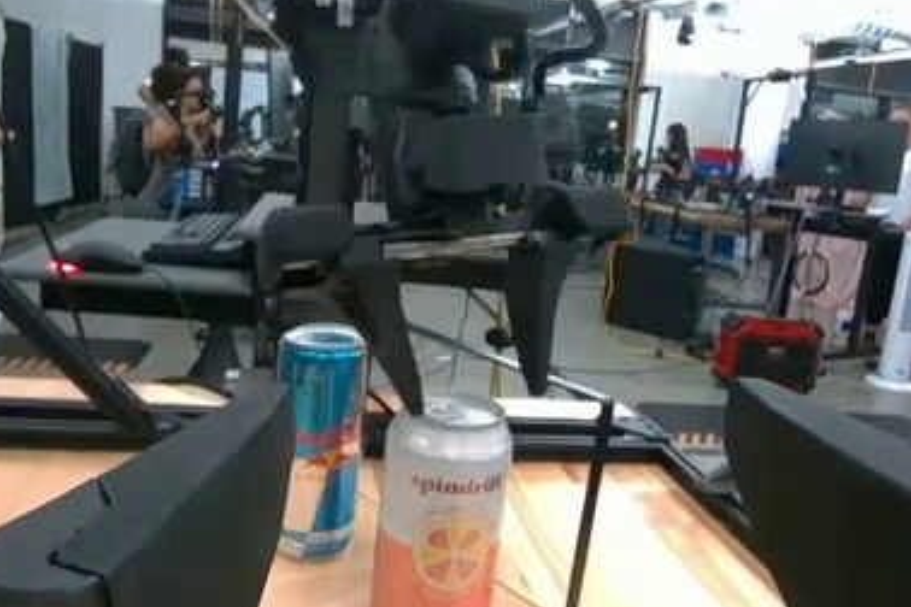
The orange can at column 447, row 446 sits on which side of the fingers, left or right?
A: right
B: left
B
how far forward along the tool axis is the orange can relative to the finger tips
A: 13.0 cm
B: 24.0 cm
B
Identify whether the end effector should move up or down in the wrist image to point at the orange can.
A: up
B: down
B
